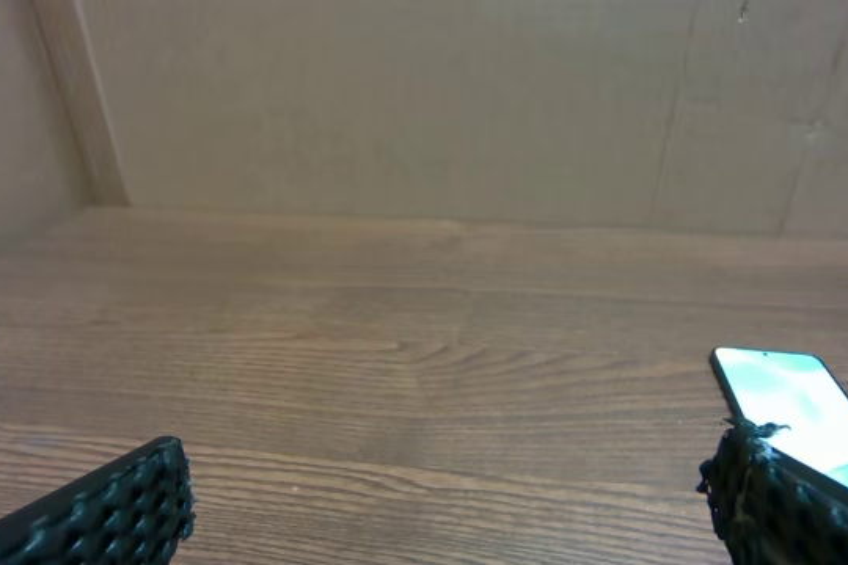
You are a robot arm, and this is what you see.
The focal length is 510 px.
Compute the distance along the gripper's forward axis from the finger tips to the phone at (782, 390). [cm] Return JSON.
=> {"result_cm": 20.8}
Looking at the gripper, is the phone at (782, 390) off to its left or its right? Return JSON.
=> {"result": "right"}
